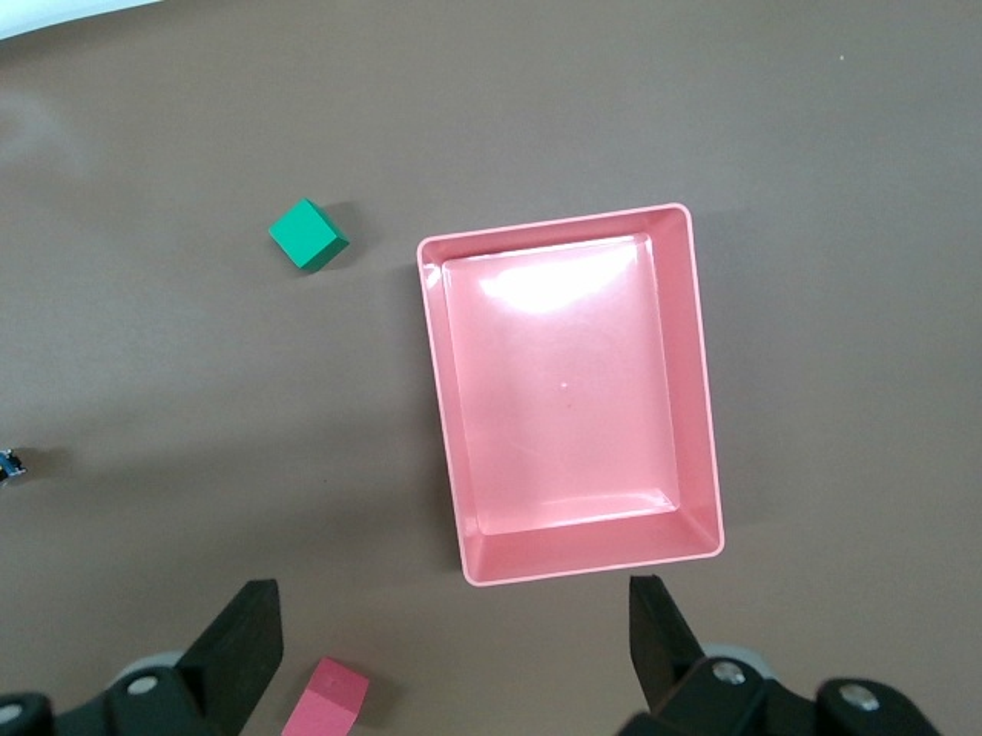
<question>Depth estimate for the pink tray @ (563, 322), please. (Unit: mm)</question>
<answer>619 mm or so.</answer>
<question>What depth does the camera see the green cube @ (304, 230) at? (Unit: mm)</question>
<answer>Around 569 mm.</answer>
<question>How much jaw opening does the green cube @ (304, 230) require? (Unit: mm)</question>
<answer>55 mm, roughly.</answer>
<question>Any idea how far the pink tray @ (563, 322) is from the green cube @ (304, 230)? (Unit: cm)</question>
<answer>Best guess: 27.3 cm.</answer>
